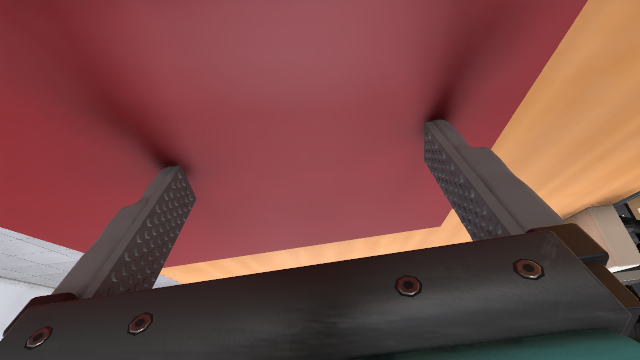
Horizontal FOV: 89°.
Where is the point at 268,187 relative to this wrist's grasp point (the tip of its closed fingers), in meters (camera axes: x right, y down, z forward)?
(-0.021, 0.012, 0.030)

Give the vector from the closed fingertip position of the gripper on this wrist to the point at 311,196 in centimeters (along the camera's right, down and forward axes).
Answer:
(0.2, 1.8, 4.8)

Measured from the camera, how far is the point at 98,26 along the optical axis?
0.284 ft

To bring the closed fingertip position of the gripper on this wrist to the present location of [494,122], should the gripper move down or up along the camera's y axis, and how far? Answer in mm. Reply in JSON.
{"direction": "up", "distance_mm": 18}

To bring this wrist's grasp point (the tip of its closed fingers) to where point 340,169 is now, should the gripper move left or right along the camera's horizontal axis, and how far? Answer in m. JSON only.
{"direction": "right", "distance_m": 0.018}

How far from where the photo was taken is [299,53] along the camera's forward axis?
0.102 meters

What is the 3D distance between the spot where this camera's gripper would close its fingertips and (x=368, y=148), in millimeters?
32

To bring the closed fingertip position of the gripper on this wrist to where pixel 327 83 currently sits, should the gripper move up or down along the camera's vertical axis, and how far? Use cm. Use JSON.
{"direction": "up", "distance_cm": 2.6}

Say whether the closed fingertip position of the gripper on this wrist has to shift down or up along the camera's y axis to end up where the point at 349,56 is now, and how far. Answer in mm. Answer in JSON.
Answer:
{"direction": "up", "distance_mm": 32}

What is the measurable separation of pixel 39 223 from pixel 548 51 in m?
0.262

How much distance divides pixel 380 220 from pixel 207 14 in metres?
0.201

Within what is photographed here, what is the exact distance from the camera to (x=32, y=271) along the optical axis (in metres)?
2.816

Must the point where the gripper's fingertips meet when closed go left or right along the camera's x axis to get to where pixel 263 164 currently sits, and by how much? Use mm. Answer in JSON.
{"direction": "left", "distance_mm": 20}

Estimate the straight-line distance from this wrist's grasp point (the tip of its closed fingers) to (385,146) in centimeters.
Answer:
4.0

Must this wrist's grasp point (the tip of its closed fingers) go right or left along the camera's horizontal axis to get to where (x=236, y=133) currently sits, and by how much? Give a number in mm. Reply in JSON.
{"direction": "left", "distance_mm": 27}

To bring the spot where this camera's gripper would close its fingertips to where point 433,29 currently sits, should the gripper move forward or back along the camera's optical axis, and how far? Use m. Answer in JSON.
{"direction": "back", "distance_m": 0.052}

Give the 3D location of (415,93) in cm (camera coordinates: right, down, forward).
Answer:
(3.7, -3.3, 12.6)

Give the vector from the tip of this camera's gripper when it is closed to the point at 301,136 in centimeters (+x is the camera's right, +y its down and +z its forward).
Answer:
(0.0, -1.1, -1.0)

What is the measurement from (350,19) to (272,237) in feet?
0.650

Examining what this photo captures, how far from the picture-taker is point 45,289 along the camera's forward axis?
10.763 feet
